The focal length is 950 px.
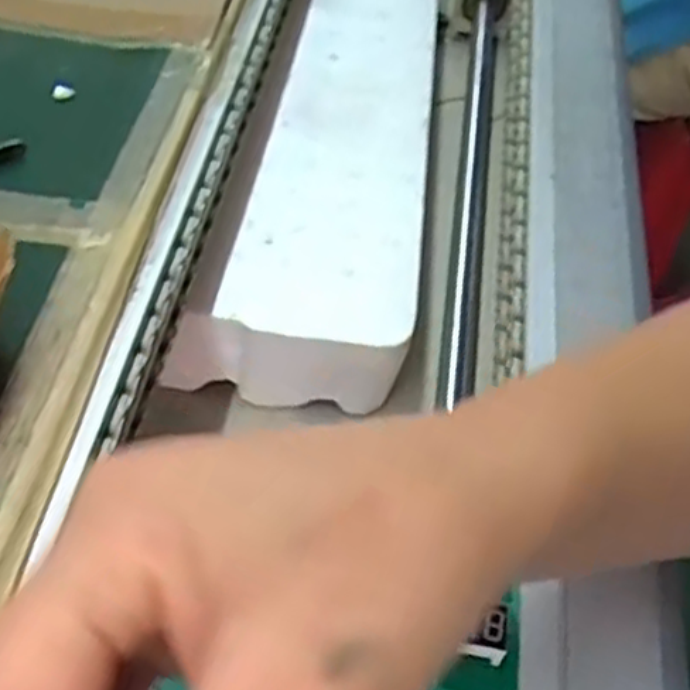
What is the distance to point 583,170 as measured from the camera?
1.358 ft

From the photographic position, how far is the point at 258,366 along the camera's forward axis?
0.439 meters

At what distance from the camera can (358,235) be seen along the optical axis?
46.0 centimetres

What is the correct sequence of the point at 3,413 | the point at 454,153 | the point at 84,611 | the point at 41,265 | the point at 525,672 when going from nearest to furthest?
the point at 84,611 → the point at 525,672 → the point at 3,413 → the point at 41,265 → the point at 454,153

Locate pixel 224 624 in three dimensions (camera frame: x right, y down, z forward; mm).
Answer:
(-20, 47, 158)

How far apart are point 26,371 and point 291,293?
0.489ft

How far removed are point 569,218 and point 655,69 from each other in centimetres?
58.2

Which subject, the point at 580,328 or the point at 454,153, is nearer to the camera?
the point at 580,328

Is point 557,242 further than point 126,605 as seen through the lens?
Yes

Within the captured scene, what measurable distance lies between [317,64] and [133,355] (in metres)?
0.280

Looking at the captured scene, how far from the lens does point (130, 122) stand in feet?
1.320

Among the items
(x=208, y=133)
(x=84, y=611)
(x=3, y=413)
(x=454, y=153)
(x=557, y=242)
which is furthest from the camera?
(x=454, y=153)

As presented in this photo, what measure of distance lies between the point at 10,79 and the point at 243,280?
0.455ft

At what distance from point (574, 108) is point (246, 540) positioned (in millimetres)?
339

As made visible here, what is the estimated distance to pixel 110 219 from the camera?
36.3cm

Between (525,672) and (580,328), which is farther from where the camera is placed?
(580,328)

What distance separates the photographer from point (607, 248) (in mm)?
375

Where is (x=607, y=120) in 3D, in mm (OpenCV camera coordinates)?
(123, -105, 445)

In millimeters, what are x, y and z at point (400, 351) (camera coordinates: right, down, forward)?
(25, 3, 424)

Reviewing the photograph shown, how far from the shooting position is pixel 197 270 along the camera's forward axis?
1.349 feet

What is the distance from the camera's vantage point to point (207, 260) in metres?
0.422

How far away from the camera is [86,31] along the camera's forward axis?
0.457m

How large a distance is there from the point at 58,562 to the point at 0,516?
0.439 feet
